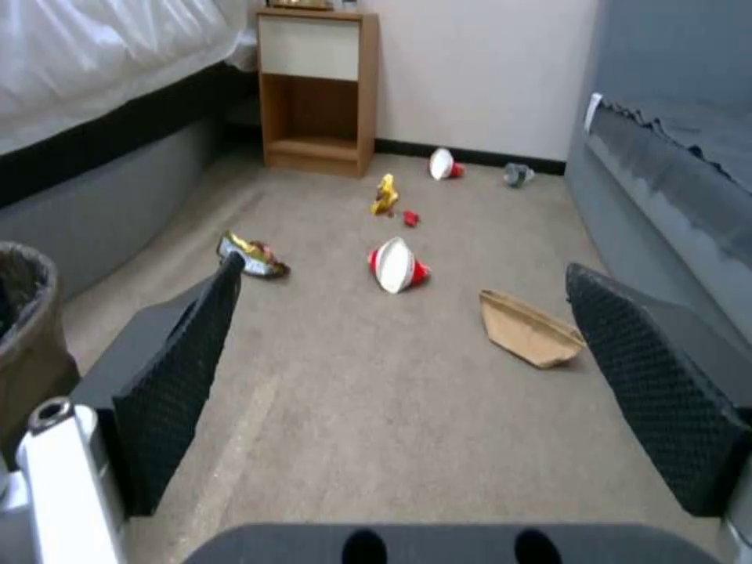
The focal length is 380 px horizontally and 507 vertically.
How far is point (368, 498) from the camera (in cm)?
51.8
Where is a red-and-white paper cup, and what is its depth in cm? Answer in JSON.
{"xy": [396, 265], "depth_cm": 90.0}
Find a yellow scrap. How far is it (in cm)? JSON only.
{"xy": [385, 194], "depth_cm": 126.4}
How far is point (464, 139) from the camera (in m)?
1.599
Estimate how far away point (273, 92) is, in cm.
144.3
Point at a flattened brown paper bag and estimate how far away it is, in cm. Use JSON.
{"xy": [529, 329], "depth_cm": 75.2}
